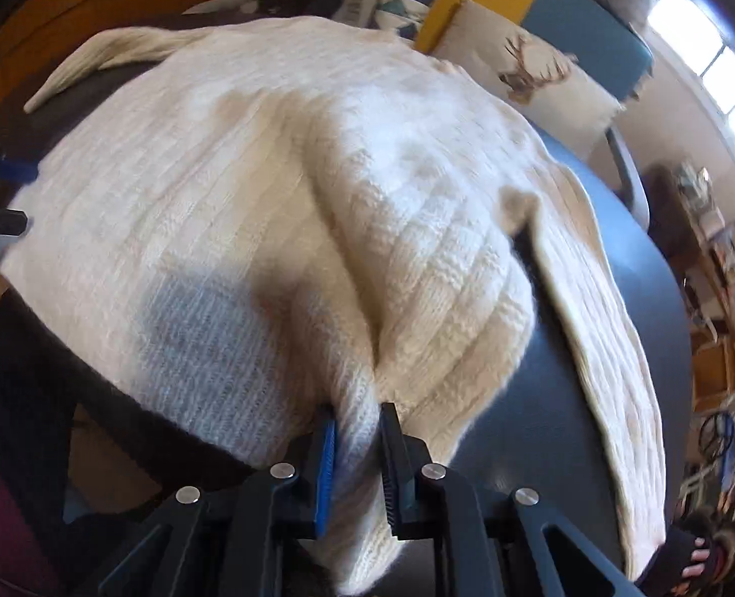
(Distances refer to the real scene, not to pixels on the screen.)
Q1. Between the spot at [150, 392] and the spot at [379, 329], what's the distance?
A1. 8.8cm

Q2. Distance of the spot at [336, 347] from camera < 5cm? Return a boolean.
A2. false

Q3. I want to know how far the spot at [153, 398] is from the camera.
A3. 8.9cm

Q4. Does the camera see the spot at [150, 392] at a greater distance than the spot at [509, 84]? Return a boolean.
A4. false

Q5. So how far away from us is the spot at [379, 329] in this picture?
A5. 10.6cm

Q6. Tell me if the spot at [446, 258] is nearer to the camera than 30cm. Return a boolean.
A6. true

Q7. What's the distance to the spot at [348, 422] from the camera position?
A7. 8.9cm

